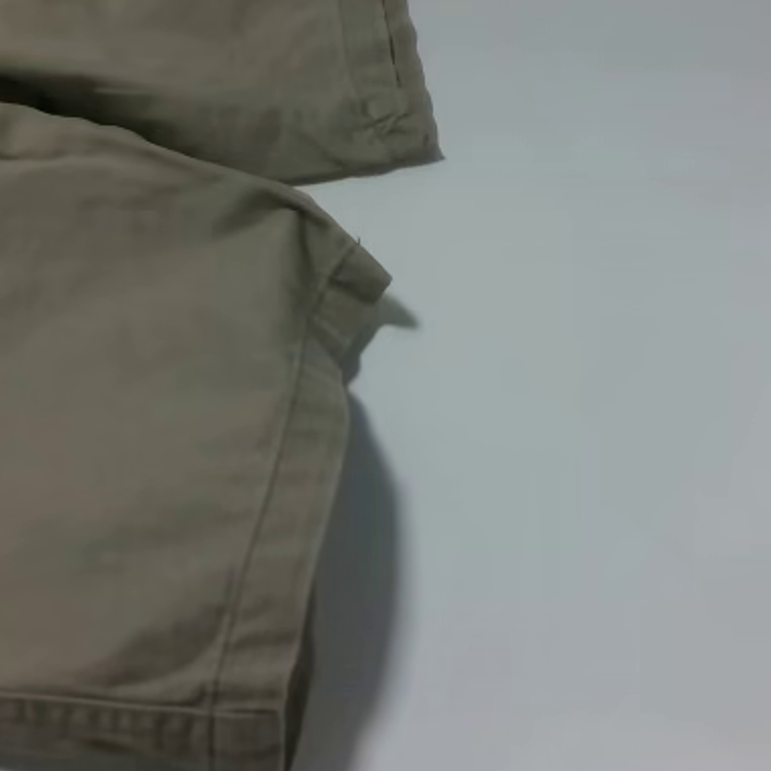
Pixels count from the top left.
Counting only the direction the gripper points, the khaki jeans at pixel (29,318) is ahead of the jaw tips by 327 millimeters.
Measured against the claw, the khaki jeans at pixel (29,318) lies left.
